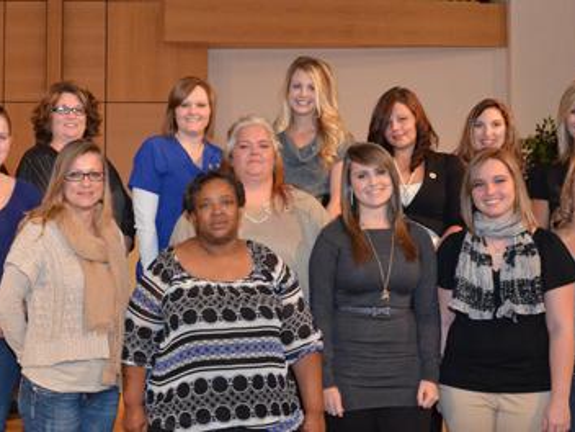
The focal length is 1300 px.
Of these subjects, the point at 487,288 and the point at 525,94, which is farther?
the point at 525,94

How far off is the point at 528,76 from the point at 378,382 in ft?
26.7

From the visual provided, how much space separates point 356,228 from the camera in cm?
382

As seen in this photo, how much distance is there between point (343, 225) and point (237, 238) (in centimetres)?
33

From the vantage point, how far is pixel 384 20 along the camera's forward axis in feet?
36.7

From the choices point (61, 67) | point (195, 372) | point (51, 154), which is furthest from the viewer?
point (61, 67)

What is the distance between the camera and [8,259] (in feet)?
12.3

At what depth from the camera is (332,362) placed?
3.77 m

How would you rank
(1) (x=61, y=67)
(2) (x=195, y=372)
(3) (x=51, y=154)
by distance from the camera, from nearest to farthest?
(2) (x=195, y=372) < (3) (x=51, y=154) < (1) (x=61, y=67)

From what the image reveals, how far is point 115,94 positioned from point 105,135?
0.36 meters

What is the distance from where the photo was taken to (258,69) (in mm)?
11550

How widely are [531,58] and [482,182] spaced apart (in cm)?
785

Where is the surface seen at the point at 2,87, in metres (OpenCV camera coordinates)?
(-2.39, -1.08, 10.76)

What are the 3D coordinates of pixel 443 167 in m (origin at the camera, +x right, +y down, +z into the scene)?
(0.55, -0.17, 4.65)

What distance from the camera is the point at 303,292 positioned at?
13.2 feet

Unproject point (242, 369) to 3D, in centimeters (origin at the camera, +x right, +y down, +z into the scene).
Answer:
(-12, 41, 352)

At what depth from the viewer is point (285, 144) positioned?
4.69m

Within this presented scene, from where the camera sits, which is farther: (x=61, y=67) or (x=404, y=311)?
(x=61, y=67)

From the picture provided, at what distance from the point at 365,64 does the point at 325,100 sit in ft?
22.9

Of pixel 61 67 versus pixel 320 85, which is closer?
pixel 320 85

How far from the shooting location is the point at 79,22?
10.9 meters

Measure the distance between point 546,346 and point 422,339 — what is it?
355mm

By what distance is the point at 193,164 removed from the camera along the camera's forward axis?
176 inches
